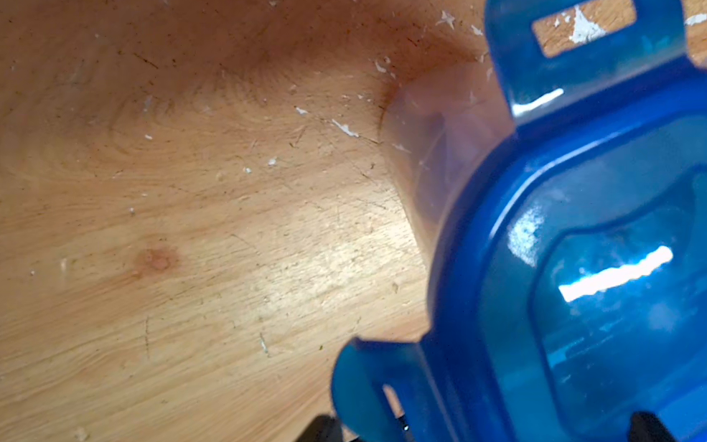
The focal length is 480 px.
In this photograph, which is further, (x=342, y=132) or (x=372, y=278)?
(x=372, y=278)

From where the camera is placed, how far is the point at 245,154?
214mm

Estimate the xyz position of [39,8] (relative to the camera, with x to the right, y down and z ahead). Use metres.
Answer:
(-0.104, -0.070, 0.194)

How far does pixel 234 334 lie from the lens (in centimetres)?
23.9

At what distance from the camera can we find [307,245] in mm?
229

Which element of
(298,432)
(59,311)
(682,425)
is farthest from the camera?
(298,432)

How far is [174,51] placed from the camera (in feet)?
0.656

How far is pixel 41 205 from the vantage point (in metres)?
0.216

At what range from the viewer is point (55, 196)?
0.706ft

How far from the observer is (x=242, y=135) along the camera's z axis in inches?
8.34

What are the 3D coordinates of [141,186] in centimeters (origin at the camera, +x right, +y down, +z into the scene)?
(-7.8, -1.4, 21.6)

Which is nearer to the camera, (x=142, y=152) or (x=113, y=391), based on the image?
(x=142, y=152)

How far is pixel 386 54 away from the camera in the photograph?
204 millimetres

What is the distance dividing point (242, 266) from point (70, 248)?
60mm

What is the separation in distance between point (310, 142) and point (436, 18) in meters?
0.073

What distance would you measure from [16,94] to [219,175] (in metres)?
0.069

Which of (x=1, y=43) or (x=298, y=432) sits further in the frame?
(x=298, y=432)

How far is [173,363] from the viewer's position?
0.792 feet

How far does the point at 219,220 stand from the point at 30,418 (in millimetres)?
103

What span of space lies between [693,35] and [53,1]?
0.275m

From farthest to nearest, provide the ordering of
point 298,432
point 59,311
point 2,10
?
point 298,432 > point 59,311 > point 2,10

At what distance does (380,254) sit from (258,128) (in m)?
0.075

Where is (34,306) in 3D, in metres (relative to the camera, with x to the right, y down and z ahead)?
(-0.116, 0.028, 0.228)
